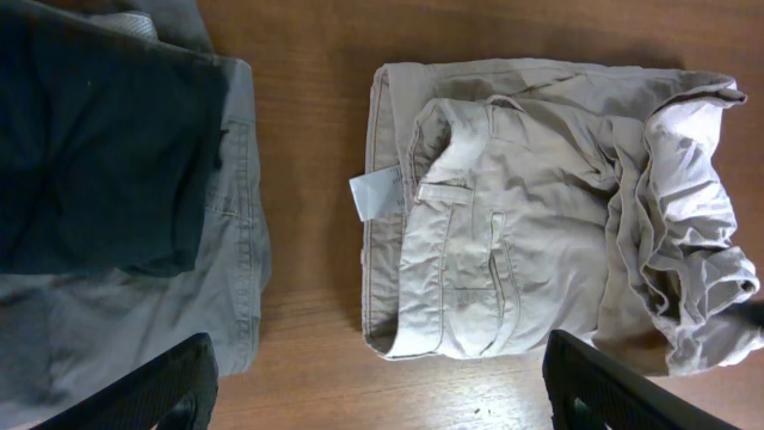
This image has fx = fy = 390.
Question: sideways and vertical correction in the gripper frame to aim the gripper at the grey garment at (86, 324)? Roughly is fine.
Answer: You'd move 0.18 metres to the left and 0.09 metres down.

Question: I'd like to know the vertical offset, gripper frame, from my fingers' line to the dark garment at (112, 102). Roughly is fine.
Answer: Nudge it 0.04 metres up.

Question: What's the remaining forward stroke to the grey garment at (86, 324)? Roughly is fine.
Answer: 0.10 metres forward.

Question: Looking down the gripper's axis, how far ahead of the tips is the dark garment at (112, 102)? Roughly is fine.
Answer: It's 0.14 metres.

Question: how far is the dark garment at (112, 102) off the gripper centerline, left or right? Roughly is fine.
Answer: 0.15 metres to the left or so.

